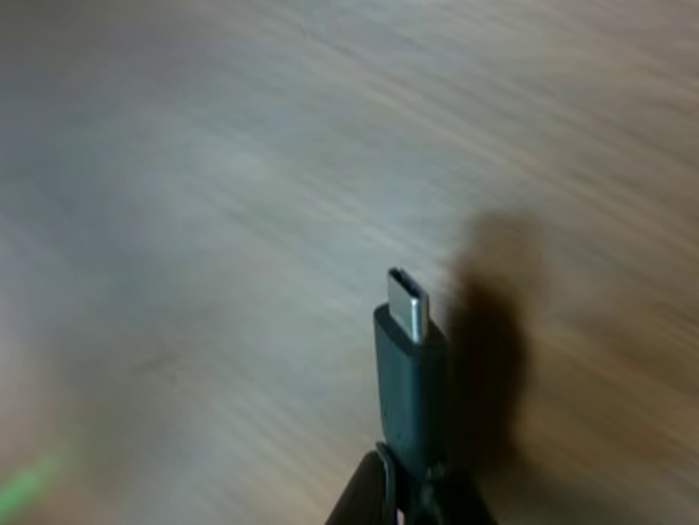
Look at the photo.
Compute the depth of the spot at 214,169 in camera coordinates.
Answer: 10.3 cm.
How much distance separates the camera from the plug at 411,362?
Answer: It's 7.8 cm away.
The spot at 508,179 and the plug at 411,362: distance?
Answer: Roughly 2.7 cm.
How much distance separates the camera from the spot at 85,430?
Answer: 16.6 cm.
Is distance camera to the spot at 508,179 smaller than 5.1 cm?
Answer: No.
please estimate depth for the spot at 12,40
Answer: Close to 11.9 cm.
